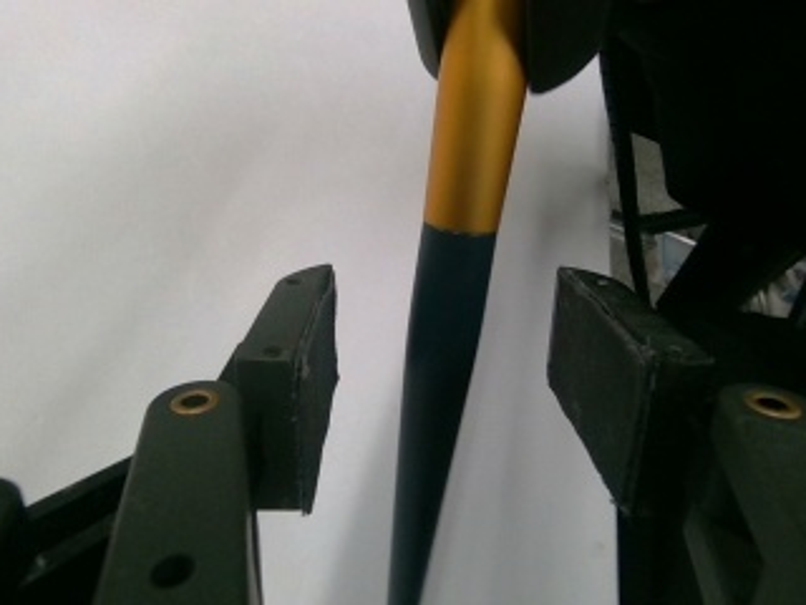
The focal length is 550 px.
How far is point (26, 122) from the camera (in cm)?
24.5
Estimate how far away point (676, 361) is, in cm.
7.3
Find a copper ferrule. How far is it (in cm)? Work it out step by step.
Position in the image: (482, 69)
Endpoints: (437, 111), (520, 120)
Span in the image = √((520 - 437)² + (120 - 111)²) = 83 px
Actual span ≈ 1.3 cm
Depth = focal length × actual span / span in the image = 550 × 1.3 / 83 = 8.6 cm
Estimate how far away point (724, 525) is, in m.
0.068
